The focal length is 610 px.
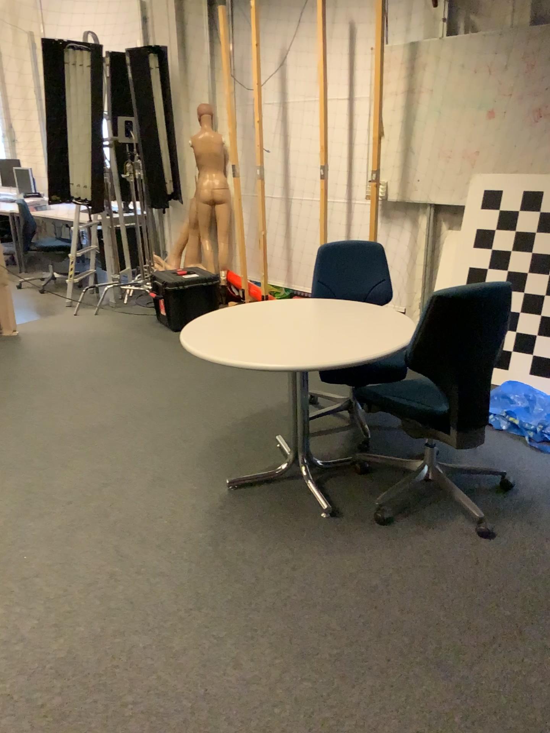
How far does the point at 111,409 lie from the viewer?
3.54 m

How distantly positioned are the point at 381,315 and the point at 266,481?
0.91 metres

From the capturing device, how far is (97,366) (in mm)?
4199

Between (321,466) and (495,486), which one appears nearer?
(495,486)

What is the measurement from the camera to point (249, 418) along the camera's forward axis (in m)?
3.41

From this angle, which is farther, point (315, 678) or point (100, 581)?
point (100, 581)

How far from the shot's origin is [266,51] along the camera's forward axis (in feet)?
15.8

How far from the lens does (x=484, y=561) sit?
2223mm

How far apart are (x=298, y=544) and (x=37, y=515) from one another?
3.63 feet

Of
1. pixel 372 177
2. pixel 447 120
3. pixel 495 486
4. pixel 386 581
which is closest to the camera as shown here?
pixel 386 581

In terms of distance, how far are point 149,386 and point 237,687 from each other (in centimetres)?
235

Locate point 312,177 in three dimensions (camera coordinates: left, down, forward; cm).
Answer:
(-31, -144, 484)

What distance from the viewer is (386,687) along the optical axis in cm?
173

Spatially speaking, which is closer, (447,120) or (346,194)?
(447,120)

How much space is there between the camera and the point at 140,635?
1.92m

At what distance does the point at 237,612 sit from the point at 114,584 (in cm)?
47

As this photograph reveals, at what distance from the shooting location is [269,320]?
2666 millimetres

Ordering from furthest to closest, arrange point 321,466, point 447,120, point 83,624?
point 447,120
point 321,466
point 83,624

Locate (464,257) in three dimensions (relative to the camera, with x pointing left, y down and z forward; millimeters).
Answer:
(-1226, -649, 3922)

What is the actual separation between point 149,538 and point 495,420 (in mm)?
1970

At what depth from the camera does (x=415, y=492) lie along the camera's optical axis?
103 inches

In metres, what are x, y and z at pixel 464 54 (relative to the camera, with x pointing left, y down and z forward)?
(-1.18, -1.89, 3.79)

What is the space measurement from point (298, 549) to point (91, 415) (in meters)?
1.67
